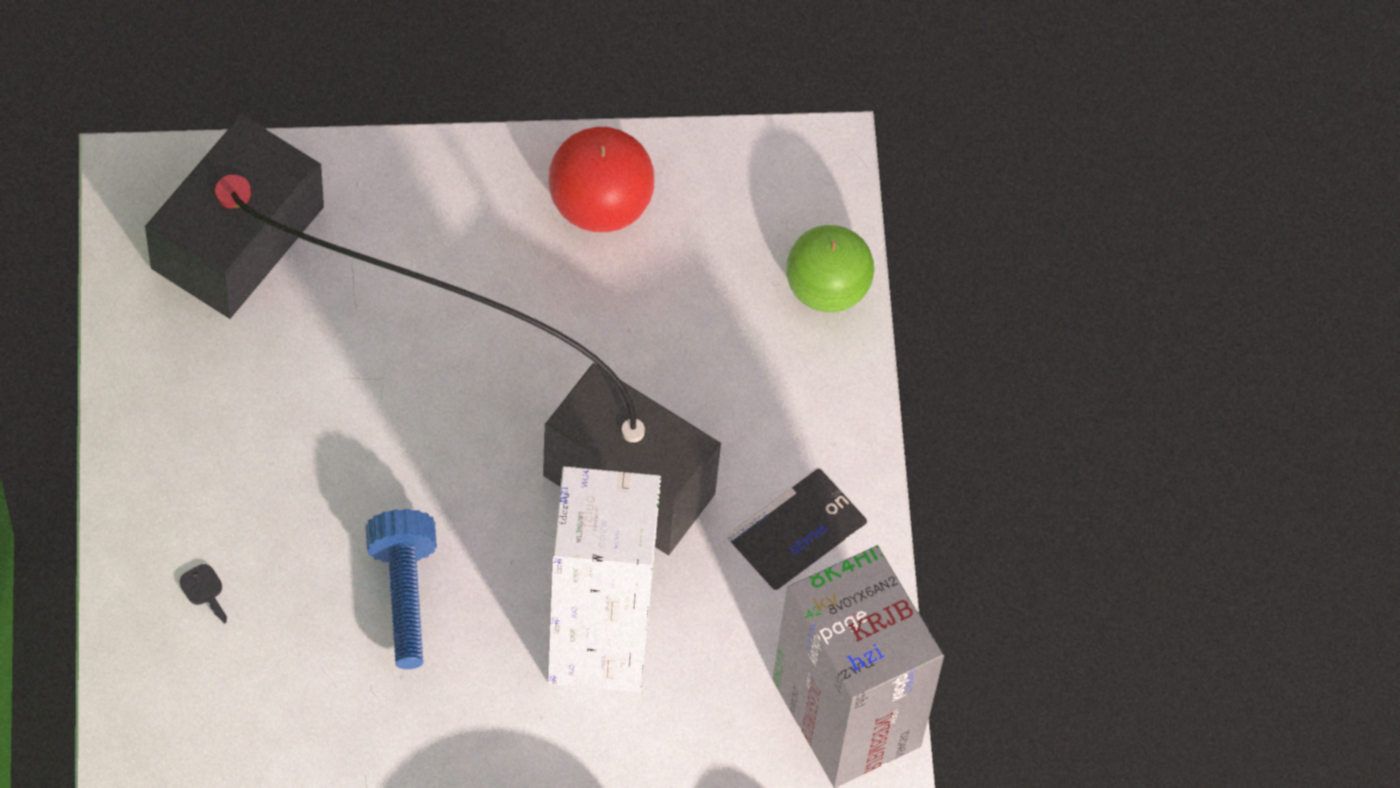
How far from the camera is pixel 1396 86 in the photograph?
3.970 m

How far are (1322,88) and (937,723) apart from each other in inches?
29.51

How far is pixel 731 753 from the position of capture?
2.877 metres

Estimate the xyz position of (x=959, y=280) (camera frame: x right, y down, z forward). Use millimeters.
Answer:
(236, -103, 3854)

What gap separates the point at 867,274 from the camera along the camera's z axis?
3.001m

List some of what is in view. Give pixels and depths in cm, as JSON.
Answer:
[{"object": "key", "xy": [203, 588], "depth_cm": 291.0}, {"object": "box", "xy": [856, 666], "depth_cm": 273.9}]

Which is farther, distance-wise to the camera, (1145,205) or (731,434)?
(1145,205)

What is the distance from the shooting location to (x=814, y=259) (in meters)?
2.990

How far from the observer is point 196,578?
291.4 centimetres

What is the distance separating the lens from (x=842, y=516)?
296.1cm

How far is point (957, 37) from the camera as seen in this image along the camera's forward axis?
3972mm

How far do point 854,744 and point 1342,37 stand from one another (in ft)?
4.606

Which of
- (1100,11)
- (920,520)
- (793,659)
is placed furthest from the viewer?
(1100,11)

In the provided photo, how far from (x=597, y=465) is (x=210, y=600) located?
282mm

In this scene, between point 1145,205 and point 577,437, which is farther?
point 1145,205

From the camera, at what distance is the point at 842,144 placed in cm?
309.8

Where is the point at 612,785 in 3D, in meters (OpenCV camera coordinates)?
(-0.059, 0.264, 2.863)

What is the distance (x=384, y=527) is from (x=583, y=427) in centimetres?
15.2
